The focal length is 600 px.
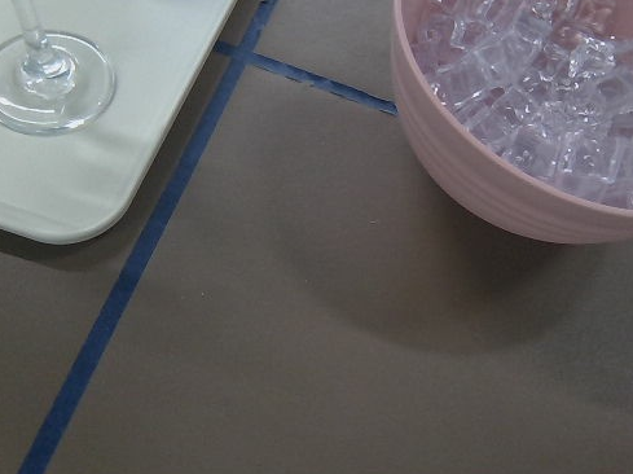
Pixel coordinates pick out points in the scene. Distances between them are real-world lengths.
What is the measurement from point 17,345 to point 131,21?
0.664ft

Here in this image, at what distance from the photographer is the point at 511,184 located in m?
0.254

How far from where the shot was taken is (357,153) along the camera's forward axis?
354mm

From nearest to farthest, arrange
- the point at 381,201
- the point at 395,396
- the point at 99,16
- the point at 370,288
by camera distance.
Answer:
1. the point at 395,396
2. the point at 370,288
3. the point at 381,201
4. the point at 99,16

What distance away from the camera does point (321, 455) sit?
0.912ft

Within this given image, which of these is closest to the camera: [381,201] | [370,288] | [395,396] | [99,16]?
[395,396]

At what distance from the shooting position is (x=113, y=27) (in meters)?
0.367

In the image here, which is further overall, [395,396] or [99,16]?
[99,16]

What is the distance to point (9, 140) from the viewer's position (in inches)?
12.77

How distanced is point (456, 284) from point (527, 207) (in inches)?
2.96

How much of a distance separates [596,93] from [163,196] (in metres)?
0.239

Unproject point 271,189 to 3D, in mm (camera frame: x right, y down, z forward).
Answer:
(-25, -26, 335)

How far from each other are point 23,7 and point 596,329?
33.7 cm

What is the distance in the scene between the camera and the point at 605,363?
318 mm

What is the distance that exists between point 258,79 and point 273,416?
198mm

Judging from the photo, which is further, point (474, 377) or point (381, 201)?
point (381, 201)

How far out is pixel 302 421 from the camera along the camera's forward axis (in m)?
0.283

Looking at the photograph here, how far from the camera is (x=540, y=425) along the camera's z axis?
29.8 centimetres

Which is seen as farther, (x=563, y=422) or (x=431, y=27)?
(x=431, y=27)

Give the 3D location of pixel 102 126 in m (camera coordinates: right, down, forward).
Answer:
(-0.117, -0.061, 0.336)

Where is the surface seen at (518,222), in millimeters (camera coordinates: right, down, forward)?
(96, -7, 281)

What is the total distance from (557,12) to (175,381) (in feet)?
0.972

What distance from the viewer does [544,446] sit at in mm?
294
